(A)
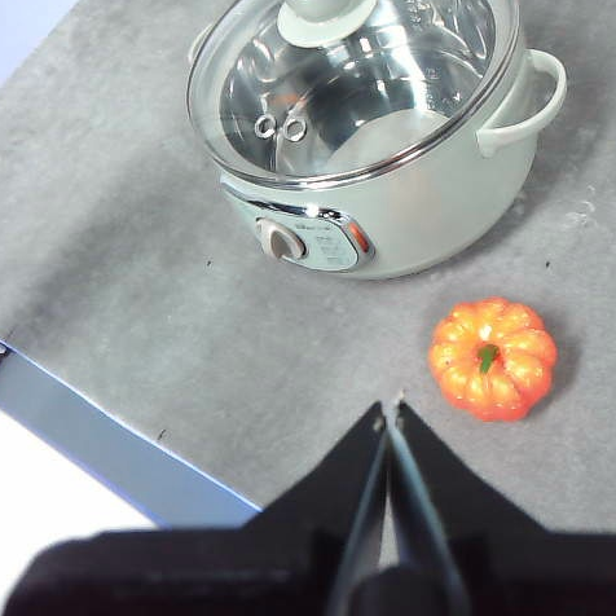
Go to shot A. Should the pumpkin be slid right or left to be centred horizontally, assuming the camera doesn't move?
Left
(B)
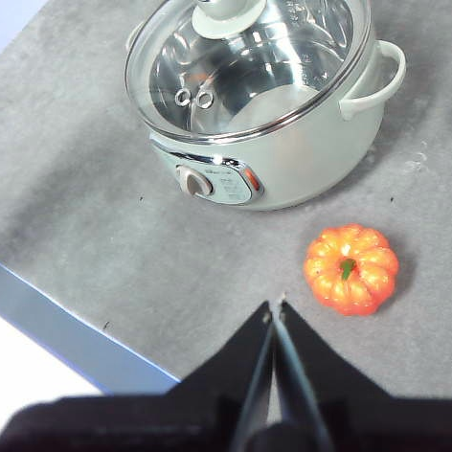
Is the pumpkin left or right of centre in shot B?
Right
